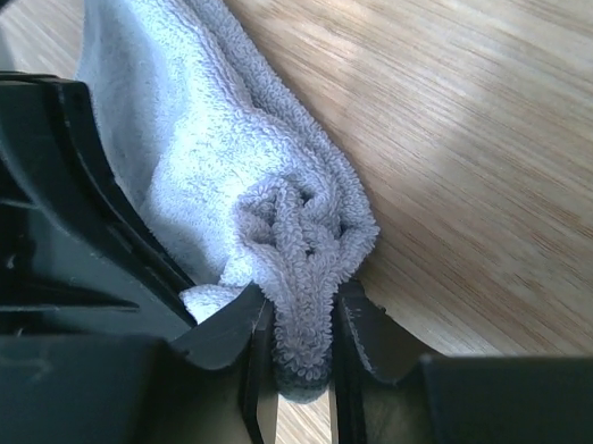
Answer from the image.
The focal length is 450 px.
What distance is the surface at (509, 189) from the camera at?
0.100 meters

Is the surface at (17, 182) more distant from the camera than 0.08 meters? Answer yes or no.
yes

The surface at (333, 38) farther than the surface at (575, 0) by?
0.042 meters

